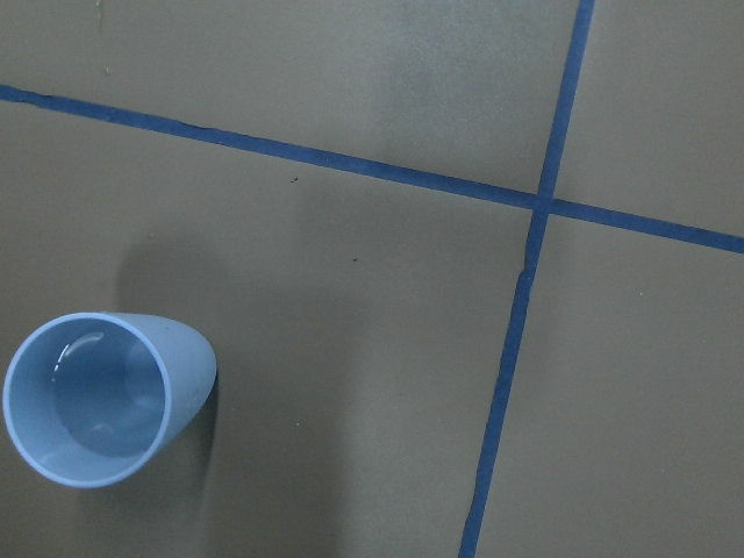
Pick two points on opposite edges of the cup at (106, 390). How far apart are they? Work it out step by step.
Actual size ≈ 7.8 cm
Edge pixels: (42, 326), (162, 446)
Apparent size = √((162 − 42)² + (446 − 326)²) = 170 px
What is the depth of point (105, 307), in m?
0.351
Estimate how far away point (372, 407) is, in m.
0.345
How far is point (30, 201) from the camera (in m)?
0.352
